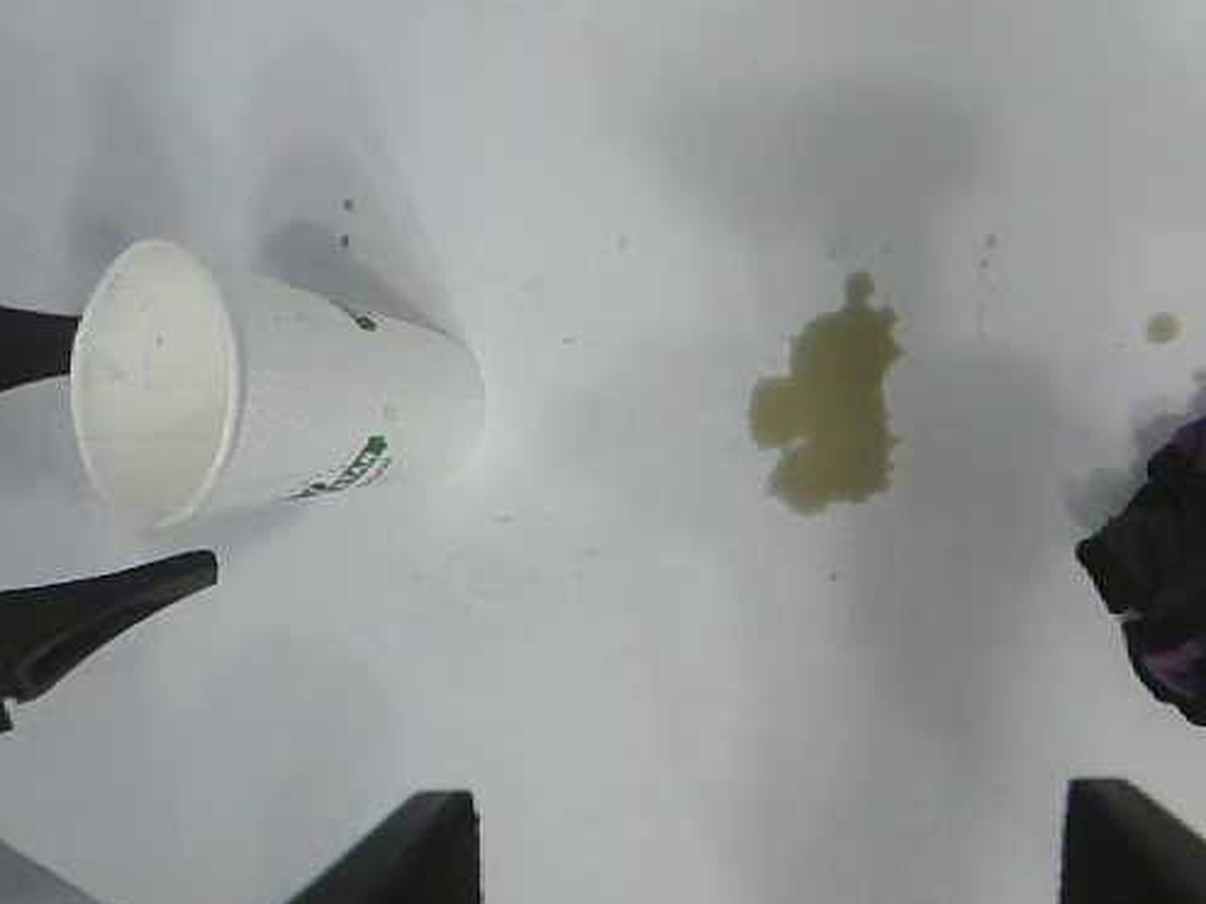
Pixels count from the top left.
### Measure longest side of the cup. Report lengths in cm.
Roughly 13.1 cm

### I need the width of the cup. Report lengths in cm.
Roughly 6.9 cm

